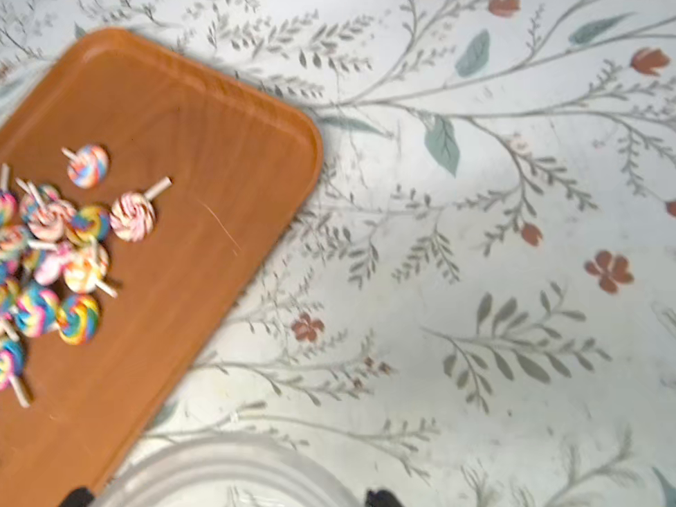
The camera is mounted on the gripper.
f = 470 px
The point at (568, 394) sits 8 inches from the camera.
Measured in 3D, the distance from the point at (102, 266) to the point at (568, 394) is 9 inches.
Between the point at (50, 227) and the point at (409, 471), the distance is 9 inches.
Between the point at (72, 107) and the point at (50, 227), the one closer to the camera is the point at (50, 227).
